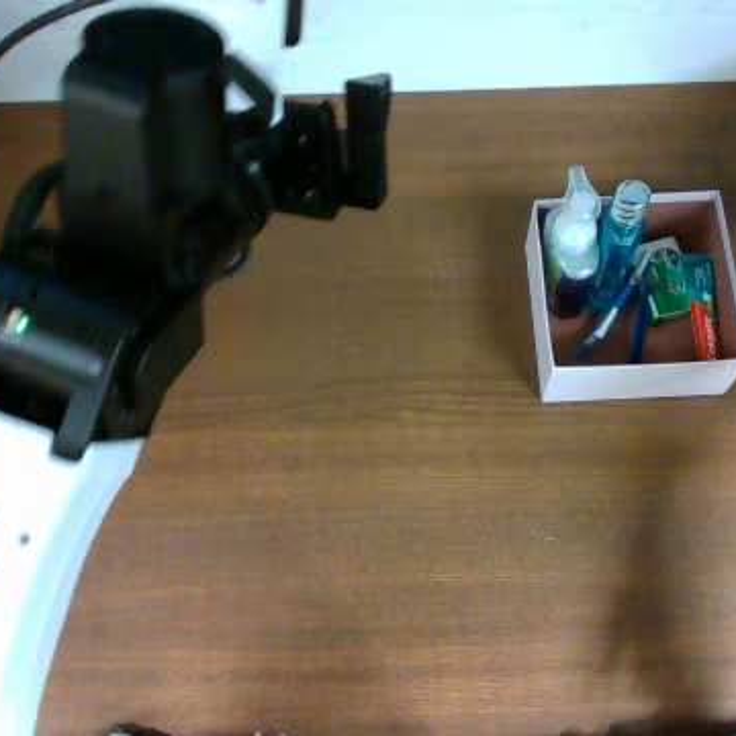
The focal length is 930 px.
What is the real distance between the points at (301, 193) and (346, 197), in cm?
2.9
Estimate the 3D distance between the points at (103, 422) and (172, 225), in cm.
8.6
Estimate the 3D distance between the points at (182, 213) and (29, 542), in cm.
15.5
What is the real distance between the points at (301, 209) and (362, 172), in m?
0.039
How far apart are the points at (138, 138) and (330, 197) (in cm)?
15.8
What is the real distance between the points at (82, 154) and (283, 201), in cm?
15.5
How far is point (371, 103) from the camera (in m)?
0.490
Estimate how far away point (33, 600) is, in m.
0.373
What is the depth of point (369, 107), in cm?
49.1
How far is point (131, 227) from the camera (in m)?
0.388
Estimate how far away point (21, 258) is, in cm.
38.1
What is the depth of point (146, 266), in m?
0.400
